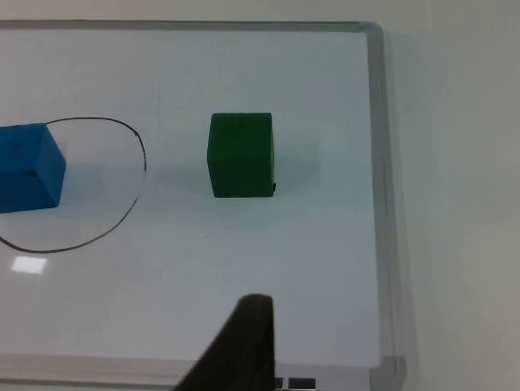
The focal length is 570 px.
Query: Can you estimate how far the hand-drawn black circle near x=51, y=251 is from the green cube near x=240, y=137?
Result: Approx. 16.9 centimetres
Query: Is the green cube near x=240, y=137's width under 8 centimetres? Yes or no?
Result: Yes
